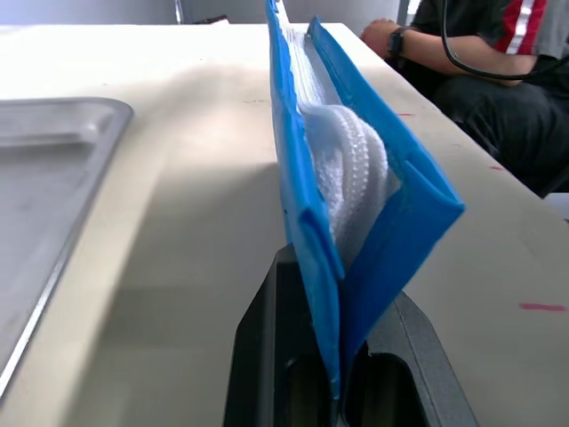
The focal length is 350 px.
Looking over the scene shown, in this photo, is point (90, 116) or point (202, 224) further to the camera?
point (90, 116)

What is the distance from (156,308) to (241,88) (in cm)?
27.5

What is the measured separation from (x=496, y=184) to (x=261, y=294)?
0.633ft

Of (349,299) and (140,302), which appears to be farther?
(140,302)

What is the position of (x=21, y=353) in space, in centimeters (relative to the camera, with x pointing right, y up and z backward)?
(-8.8, -4.6, -11.5)

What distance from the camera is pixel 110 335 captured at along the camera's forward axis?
121 mm

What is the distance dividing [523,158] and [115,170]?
89.3cm

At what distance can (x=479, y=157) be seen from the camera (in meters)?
0.23

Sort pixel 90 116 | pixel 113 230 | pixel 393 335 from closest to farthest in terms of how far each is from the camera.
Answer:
1. pixel 393 335
2. pixel 113 230
3. pixel 90 116

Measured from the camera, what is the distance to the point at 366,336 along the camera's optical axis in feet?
0.20

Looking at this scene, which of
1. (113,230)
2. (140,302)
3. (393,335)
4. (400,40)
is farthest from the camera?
(400,40)

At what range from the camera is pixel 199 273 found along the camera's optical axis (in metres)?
0.14

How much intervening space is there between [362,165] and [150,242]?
12.3 cm

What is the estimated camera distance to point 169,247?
0.518ft

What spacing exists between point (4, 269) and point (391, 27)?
90.2 cm

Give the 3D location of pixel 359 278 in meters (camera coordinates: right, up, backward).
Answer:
(0.014, -0.012, -0.064)

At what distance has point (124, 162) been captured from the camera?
0.750 ft

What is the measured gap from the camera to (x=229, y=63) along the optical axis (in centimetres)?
43.6

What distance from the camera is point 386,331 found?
6.3 centimetres

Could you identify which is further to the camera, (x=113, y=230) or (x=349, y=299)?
(x=113, y=230)

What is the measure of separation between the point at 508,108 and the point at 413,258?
2.863ft

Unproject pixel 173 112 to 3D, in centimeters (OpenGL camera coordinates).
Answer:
(-9.7, 8.8, -30.4)

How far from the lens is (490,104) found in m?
0.75
